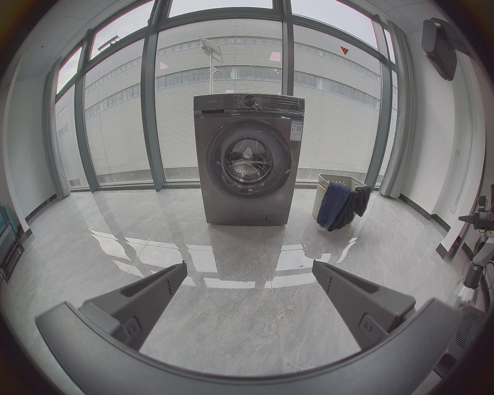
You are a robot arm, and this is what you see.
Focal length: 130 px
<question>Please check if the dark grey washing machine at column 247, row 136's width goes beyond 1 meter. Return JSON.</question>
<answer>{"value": false}</answer>
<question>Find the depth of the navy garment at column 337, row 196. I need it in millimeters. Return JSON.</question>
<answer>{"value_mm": 767}</answer>
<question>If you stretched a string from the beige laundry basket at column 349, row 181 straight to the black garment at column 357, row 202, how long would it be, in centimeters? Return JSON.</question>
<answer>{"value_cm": 28.0}</answer>
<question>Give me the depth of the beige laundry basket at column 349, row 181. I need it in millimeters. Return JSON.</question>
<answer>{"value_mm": 1001}</answer>
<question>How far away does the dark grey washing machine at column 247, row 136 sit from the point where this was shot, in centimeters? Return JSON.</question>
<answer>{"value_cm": 68.0}</answer>
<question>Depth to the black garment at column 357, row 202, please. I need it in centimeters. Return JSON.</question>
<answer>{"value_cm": 80.2}</answer>
